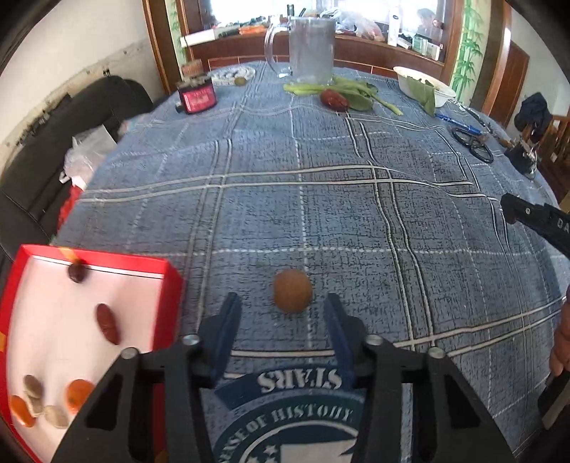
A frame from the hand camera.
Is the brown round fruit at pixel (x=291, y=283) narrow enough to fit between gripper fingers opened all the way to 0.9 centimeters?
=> No.
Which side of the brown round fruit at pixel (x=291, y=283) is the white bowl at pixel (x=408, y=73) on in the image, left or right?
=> Right.
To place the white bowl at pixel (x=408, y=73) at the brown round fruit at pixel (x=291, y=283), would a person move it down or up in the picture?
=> Down.
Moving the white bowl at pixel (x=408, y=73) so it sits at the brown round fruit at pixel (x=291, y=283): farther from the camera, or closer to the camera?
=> Closer.
